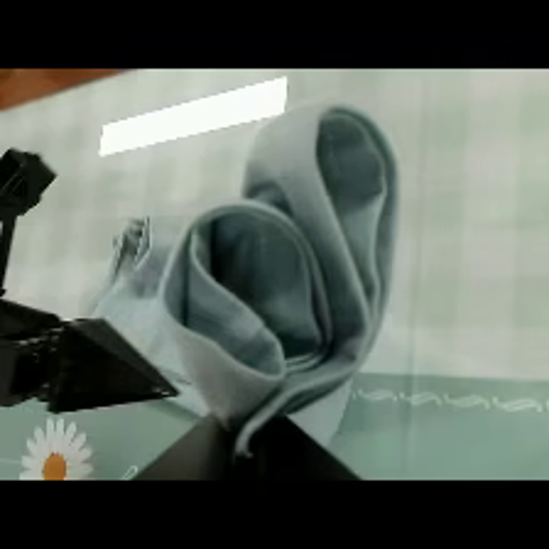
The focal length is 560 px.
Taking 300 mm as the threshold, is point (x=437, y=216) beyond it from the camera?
Yes.

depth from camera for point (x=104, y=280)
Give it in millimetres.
Depth: 639 mm.

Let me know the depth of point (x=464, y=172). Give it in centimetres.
Close to 45 cm.

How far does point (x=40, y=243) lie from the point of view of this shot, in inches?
About 28 in from the camera.

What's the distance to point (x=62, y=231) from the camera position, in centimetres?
Roughly 70 cm from the viewpoint.

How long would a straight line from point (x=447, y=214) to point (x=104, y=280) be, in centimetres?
Somewhere around 37 cm.

